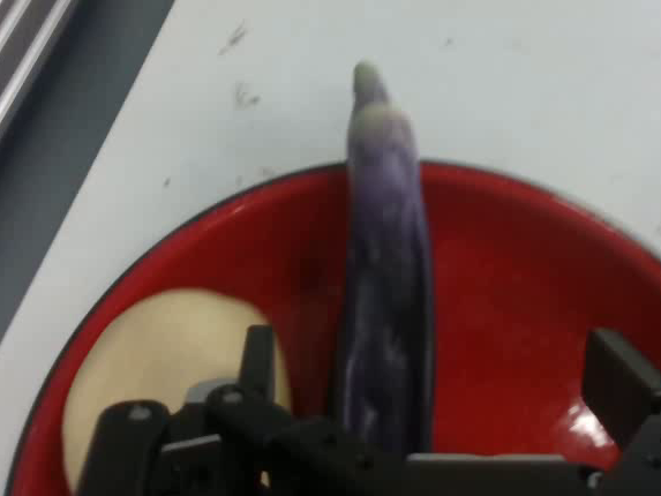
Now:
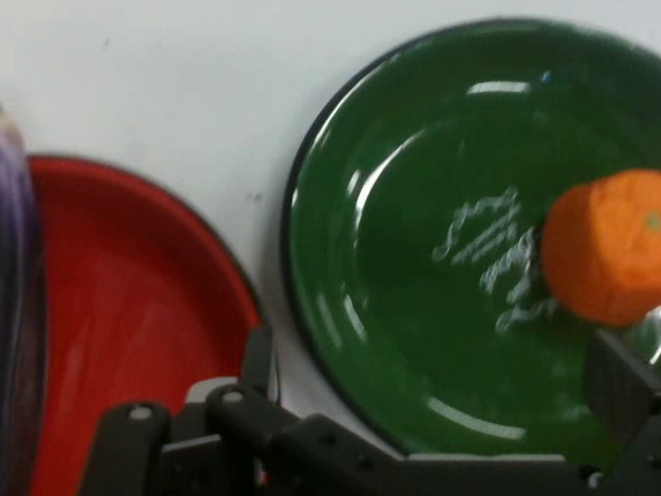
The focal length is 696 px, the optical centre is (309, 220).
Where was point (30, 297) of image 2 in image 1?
[433, 336]
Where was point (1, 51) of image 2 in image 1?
[322, 51]
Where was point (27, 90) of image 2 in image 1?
hidden
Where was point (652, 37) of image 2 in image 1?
out of view
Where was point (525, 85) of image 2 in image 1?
out of view
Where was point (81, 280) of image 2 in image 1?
[446, 322]
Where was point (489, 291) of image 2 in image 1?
out of view
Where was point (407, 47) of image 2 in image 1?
out of view
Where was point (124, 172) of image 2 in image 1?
[527, 185]
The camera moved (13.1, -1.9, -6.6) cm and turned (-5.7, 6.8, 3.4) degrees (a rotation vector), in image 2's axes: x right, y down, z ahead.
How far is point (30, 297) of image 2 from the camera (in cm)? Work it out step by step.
Same point in image 1: (433, 336)
Lens distortion: small
With the camera's turn undone = (433, 336) rotated by (5.7, -6.8, -3.4) degrees = (353, 260)
Disparity in x = 353 - 30 = 323 px
Pixels from centre = 353 - 309 = 44 px
Depth = (focal length · move right - pixels from centre · move ahead) / disparity = (696 · 13.1 - 44 · (-6.6)) / 323 = (9117.6 - (-290.4)) / 323 = 9408 / 323 = 29.1 cm
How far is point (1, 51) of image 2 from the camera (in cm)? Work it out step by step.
Same point in image 1: (322, 51)
Lens distortion: small
With the camera's turn undone = (322, 51) rotated by (5.7, -6.8, -3.4) degrees = (226, -24)
Disparity in x = 226 - 1 = 225 px
Pixels from centre = 226 - 309 = -83 px
Depth = (focal length · move right - pixels from centre · move ahead) / disparity = (696 · 13.1 - (-83) · (-6.6)) / 225 = (9117.6 - 547.8) / 225 = 8569.8 / 225 = 38.1 cm
